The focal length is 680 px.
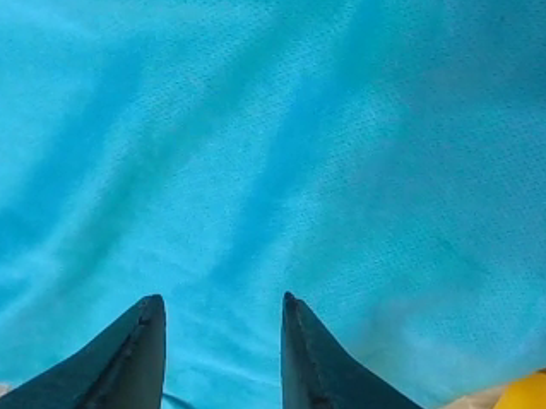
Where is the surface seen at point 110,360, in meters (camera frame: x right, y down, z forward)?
(-0.025, 0.024, 0.103)

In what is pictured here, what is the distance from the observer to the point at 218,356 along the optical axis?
276 mm

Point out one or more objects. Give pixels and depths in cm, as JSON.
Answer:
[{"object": "teal cloth", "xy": [197, 79], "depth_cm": 20.1}]

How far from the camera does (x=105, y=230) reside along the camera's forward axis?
0.249 meters

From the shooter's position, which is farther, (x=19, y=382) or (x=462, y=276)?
(x=19, y=382)

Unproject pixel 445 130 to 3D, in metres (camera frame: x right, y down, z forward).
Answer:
(0.048, -0.020, 0.189)

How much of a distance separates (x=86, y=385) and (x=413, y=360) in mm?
177

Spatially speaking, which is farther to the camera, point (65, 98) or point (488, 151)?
point (65, 98)

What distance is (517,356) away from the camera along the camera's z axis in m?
0.230

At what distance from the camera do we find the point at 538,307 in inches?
8.50

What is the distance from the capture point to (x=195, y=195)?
0.750ft

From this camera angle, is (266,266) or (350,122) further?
(266,266)

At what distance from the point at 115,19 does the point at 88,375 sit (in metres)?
0.129

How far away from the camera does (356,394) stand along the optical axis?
3.55 inches

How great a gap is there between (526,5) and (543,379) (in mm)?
129

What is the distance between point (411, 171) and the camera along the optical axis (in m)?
0.200

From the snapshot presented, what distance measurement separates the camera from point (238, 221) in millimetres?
231

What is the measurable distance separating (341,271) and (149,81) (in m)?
0.089
